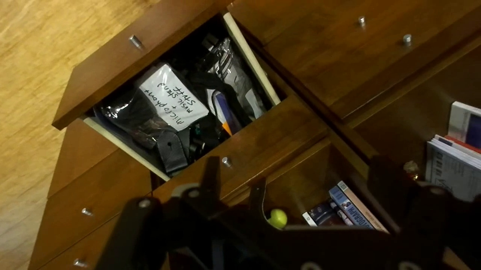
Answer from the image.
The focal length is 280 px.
The vertical direction in the picture that takes the handwritten card to the yellow-green ball is down.
In the frame, the handwritten card relative to the yellow-green ball is on the left.
